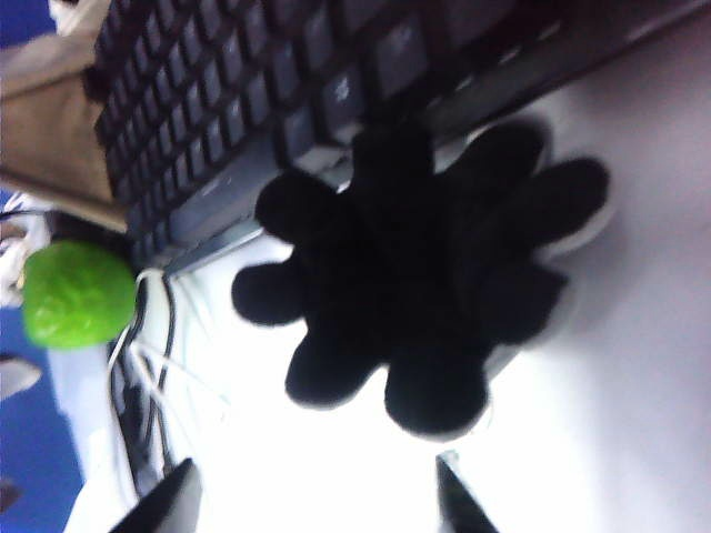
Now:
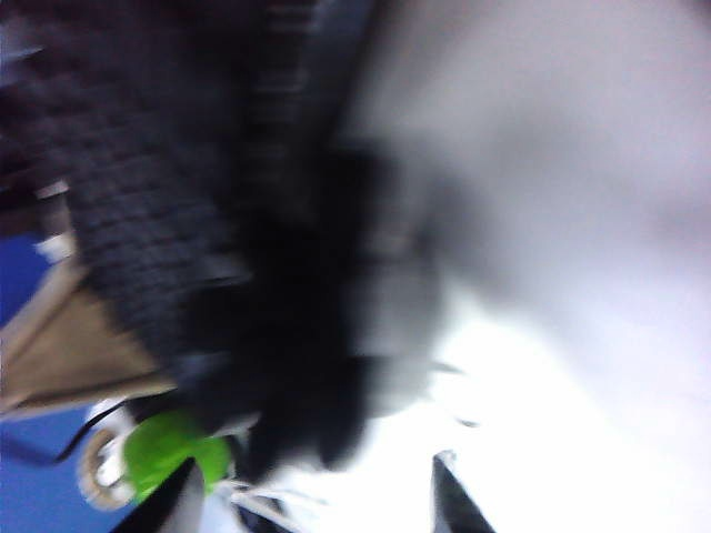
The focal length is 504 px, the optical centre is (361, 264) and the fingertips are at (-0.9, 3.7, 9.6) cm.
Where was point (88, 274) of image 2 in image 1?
[95, 65]
